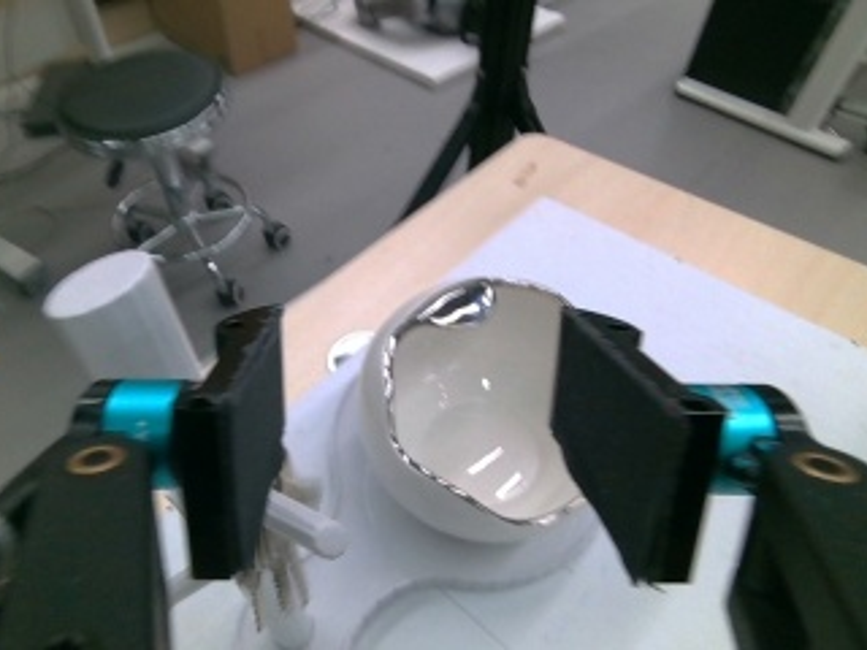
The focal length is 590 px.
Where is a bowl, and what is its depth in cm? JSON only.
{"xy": [461, 364], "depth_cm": 31.9}
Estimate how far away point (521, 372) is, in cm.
32.8
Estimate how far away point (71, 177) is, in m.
1.732
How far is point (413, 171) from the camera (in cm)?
169.3
